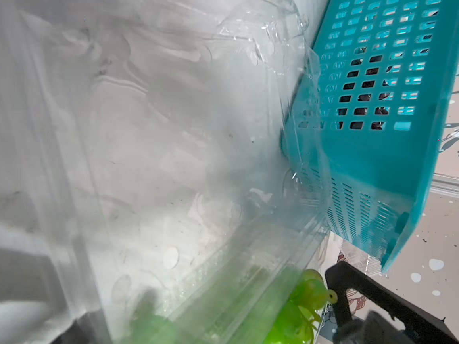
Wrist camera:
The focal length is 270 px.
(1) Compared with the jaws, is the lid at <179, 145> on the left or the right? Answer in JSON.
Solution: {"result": "left"}
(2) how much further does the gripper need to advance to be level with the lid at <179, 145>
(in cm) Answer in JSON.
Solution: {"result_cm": 5.8}
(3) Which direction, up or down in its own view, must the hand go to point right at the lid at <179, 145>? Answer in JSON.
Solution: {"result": "up"}
